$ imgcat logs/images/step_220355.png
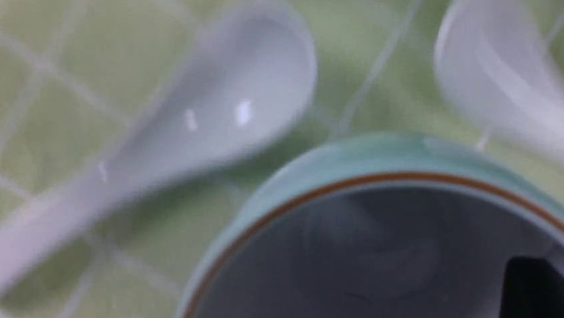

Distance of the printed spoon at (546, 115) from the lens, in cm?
21.1 cm
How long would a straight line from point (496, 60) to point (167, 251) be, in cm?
13.7 cm
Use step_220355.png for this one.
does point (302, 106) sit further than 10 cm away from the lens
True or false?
true
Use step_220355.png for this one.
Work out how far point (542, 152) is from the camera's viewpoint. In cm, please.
21.7 cm
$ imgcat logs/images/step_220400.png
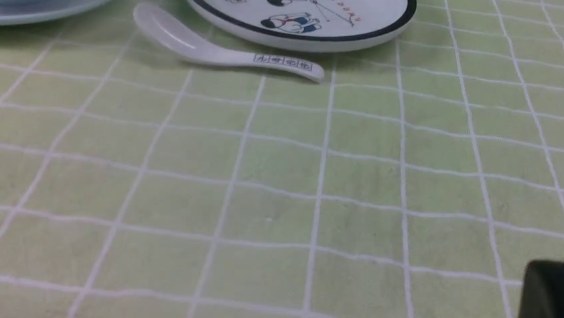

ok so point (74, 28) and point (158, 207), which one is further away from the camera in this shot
point (74, 28)
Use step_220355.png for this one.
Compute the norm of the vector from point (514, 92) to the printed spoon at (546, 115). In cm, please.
1.4 cm
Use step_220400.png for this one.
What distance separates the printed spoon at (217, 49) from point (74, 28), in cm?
10.4 cm
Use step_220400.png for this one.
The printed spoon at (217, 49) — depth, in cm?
43.0 cm
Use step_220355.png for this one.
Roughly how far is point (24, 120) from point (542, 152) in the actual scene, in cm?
18.6 cm
